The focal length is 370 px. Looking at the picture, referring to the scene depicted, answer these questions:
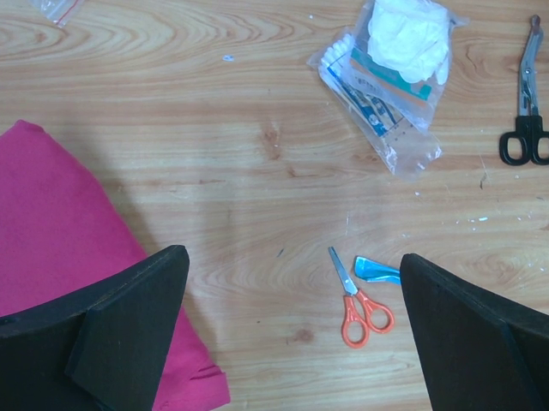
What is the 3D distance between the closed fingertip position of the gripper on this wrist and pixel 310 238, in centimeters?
17.5

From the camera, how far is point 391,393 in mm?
325

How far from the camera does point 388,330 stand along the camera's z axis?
0.324 m

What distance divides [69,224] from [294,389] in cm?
22.2

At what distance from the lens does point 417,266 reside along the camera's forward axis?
0.409ft

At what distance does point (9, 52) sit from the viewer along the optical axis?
30.3cm

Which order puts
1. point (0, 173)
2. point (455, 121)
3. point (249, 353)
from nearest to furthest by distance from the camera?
point (0, 173) < point (249, 353) < point (455, 121)

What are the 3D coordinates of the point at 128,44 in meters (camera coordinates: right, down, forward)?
(-0.120, -0.133, 0.311)

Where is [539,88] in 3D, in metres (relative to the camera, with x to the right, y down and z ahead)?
(0.258, -0.114, 0.345)

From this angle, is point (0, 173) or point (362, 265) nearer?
point (0, 173)

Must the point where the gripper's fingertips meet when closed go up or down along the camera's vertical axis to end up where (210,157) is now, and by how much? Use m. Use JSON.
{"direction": "up", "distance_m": 0.061}

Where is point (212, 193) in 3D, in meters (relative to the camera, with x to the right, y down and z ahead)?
(-0.052, -0.010, 0.315)

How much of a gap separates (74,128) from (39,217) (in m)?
0.091

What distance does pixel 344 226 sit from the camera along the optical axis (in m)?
0.324

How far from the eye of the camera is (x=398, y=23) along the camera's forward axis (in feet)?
1.055

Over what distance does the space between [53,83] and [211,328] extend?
237 mm

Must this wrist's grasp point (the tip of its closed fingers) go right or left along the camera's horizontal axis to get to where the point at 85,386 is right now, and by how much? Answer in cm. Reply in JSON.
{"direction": "left", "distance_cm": 4.7}

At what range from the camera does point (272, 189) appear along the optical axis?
0.319 metres

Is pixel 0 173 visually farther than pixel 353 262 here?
No

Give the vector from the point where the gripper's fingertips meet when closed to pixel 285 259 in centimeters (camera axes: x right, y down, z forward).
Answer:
(0.2, 2.6, 17.0)

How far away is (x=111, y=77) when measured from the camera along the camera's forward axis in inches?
12.19

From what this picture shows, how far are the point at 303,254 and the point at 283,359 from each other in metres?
0.092

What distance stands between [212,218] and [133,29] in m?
0.170

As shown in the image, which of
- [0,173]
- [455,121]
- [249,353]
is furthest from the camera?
[455,121]

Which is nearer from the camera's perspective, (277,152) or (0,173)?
(0,173)

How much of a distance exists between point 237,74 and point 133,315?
25.9 centimetres

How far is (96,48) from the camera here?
309 mm
